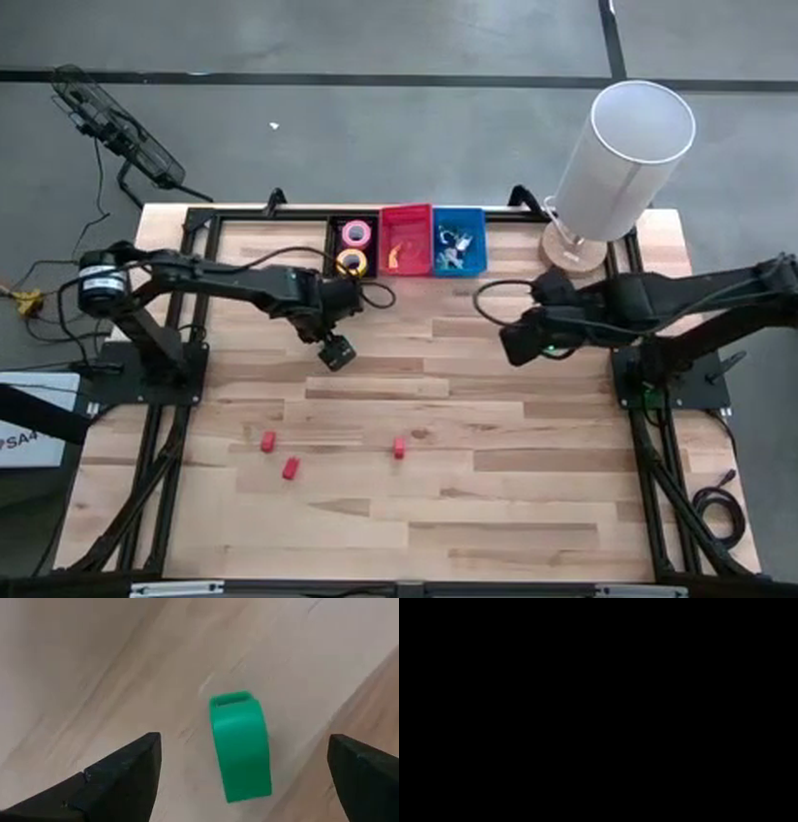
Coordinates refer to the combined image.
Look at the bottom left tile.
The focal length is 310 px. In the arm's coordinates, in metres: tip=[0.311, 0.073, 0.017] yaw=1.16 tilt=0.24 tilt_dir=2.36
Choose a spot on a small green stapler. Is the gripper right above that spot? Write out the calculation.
Small green stapler: pixel (241, 746)
Spot straight below the gripper: (246, 753)
Offset right in the image ≈ -0.002 m
Offset up in the image ≈ 0.005 m
Image right, in the arm's axes = (cos(yaw), sin(yaw)) = (cos(1.16), sin(1.16)) = (0.399, 0.917)
Image up, in the arm's axes = (-sin(yaw), cos(yaw)) = (-0.917, 0.399)
Move = offset right × image right + offset up × image up = -0.002 × (0.399, 0.917) + 0.005 × (-0.917, 0.399) = (-0.005, 0.000) m
New position = tip + move = (0.311, 0.073) + (-0.005, 0.000) = (0.306, 0.073) m
Distance to move = √((-0.005)² + 0.000²) = 0.005 m
Lined up (within 0.02 m)? 0.005 < 0.02, so yes
